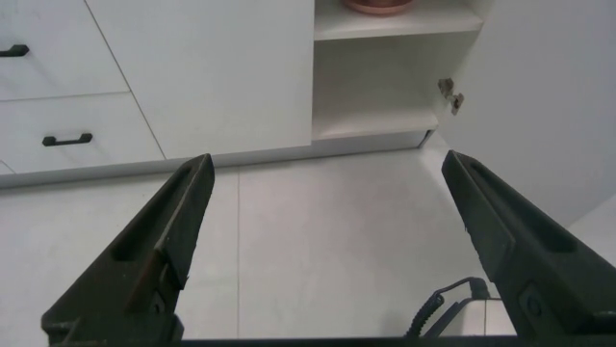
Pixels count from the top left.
Relative to the camera, is the point at (304, 280) nearer than the point at (192, 22)? Write 1 for yes and 0 for no. -> 0
What's the range from the camera to the point at (215, 55)? Measure in inches. Number only. -> 25
The point at (403, 115) closer than 87 inches to the lens? Write 1 for yes and 0 for no. -> 1
The point at (287, 314) — depth? Measure in inches. Number only. -> 27
How far is the point at (205, 316) from me, looking through this camera? Measure in inches. Number only. -> 27
